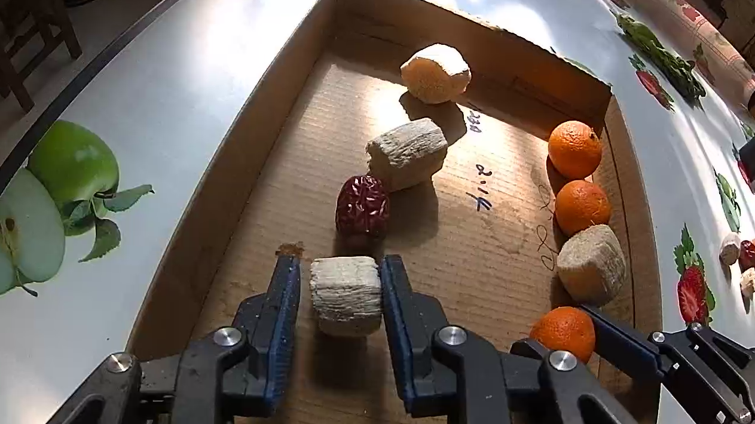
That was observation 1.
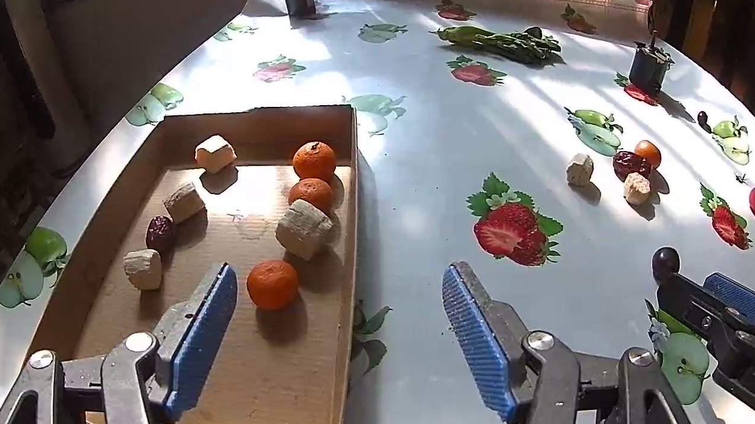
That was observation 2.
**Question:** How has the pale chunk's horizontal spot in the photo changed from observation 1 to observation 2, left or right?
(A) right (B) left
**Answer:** (B)

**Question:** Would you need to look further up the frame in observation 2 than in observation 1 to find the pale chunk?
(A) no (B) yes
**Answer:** (A)

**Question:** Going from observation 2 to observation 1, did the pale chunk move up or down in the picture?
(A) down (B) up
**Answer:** (B)

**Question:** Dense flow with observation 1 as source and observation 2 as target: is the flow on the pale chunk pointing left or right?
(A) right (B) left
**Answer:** (B)

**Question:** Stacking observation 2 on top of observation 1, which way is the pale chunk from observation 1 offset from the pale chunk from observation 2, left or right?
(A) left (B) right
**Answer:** (B)

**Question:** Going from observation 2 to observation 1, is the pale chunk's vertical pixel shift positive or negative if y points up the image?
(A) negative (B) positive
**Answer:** (B)

